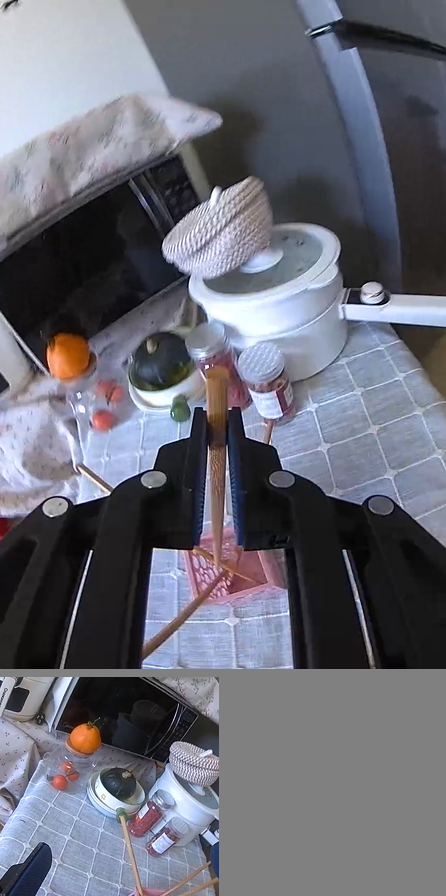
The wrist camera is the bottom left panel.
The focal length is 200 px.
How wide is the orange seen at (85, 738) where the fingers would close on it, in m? Roughly 0.075 meters.
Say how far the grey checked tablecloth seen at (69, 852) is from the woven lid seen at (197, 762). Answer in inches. Roughly 15.5 inches.
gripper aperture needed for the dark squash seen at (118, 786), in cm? Roughly 10.8 centimeters.
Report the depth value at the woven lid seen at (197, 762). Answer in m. Roughly 0.505 meters.
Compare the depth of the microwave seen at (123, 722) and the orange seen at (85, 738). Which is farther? The microwave.
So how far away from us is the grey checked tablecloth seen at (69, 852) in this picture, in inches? Roughly 15.6 inches.
